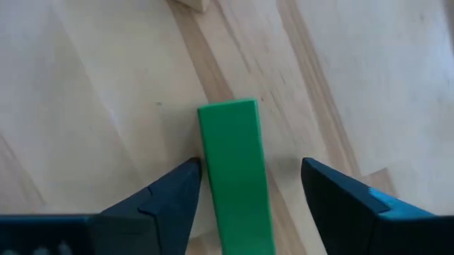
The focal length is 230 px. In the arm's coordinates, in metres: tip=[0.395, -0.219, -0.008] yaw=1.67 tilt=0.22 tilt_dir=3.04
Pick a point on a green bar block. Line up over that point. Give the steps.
Green bar block: at (234, 170)
Spot straight below the gripper: (253, 167)
Offset right in the picture: about -0.010 m
Offset up in the picture: about 0.004 m
Picture right, in the arm's axes = (cos(yaw), sin(yaw)) = (cos(1.67), sin(1.67)) = (-0.099, 0.995)
Picture up, in the arm's axes = (-sin(yaw), cos(yaw)) = (-0.995, -0.099)
Move = offset right * picture right + offset up * picture up = -0.010 * (-0.099, 0.995) + 0.004 * (-0.995, -0.099) = (-0.003, -0.010) m
Goal = tip + move = (0.395, -0.219) + (-0.003, -0.010) = (0.392, -0.229) m
Length of the move = sqrt((-0.003)^2 + (-0.010)^2) = 0.010 m
Lined up to begin with (within 0.02 m)? 0.010 < 0.02, so yes
